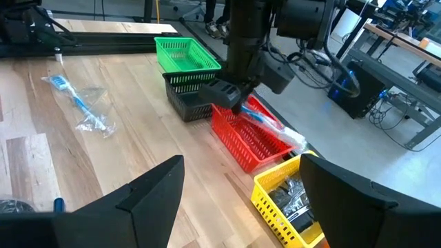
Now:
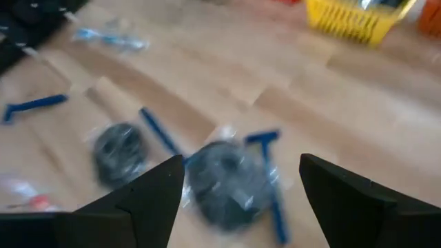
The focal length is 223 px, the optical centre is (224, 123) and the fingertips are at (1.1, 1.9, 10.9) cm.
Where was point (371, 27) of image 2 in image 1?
[290, 237]
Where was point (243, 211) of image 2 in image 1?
out of view
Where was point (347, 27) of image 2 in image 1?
[274, 222]
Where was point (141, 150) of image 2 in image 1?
out of view
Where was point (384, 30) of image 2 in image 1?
[297, 246]
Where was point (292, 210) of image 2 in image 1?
out of view
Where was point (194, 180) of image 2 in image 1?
out of view
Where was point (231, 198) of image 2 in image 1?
out of view
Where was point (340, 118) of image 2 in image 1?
out of view
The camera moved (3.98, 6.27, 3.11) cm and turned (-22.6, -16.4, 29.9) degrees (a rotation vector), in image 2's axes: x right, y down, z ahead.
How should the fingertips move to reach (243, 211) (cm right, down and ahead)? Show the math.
Same point in image 1: out of view, so can't triangulate
Depth ≈ 21.4 cm
Right of the camera = (x - centre x) · depth / focal length = (243 - 224) · 21.4 / 223 = 1.8 cm
Down from the camera = (y - centre y) · depth / focal length = (211 - 123) · 21.4 / 223 = 8.4 cm
Offset = (right, down, depth) - fingertips = (1.8, 8.4, 21.4) - (1.1, 1.9, 10.9) = (0.7, 6.5, 10.5) cm
Would the fingertips close on that exact spot? no
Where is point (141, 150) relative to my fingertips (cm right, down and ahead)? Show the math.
Same point in image 1: out of view, so can't triangulate
Depth ≈ 28.0 cm
Right of the camera = (x - centre x) · depth / focal length = (141 - 224) · 28.0 / 223 = -10.4 cm
Down from the camera = (y - centre y) · depth / focal length = (150 - 123) · 28.0 / 223 = 3.4 cm
Offset = (right, down, depth) - fingertips = (-10.4, 3.4, 28.0) - (1.1, 1.9, 10.9) = (-11.5, 1.5, 17.1) cm
Would the fingertips close on that exact spot? no
